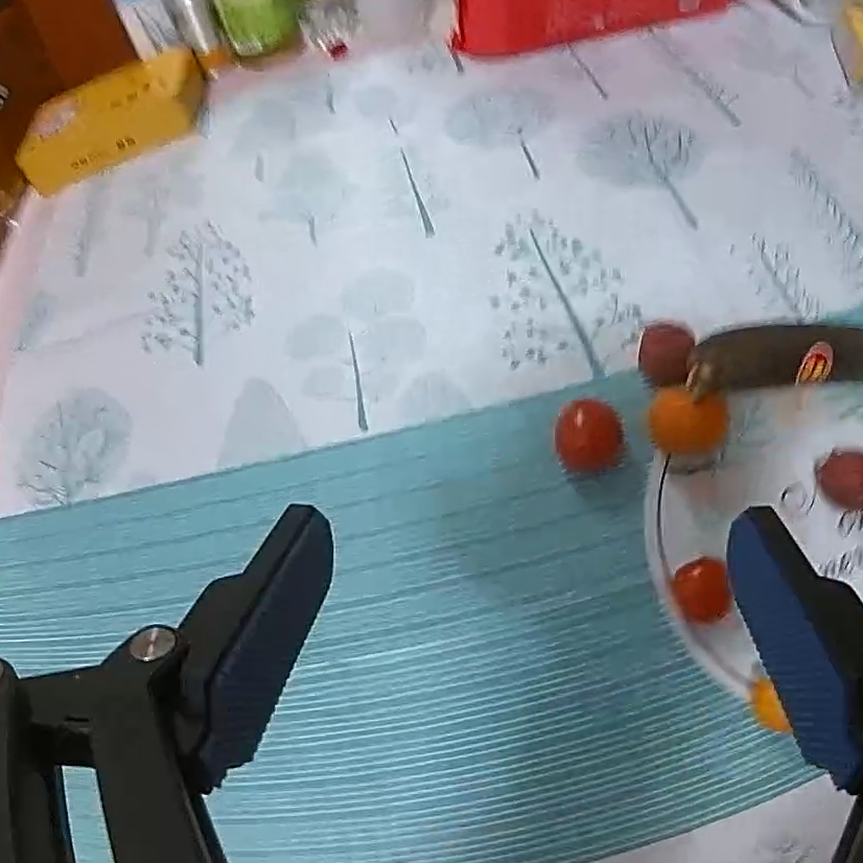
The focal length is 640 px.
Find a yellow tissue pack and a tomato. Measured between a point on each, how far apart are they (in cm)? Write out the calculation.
Yellow tissue pack: pixel (139, 106), depth ≈ 45.8 cm
Tomato: pixel (586, 426), depth ≈ 29.5 cm
Difference in the image plane ≈ 43.9 cm
Depth difference = 45.8 - 29.5 = 16.3 cm
Distance = √(difference in the image plane² + depth difference²) = √(43.9² + 16.3²) = 46.8 cm
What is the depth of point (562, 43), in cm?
52.1
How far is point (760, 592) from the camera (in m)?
0.10
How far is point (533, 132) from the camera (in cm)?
45.7
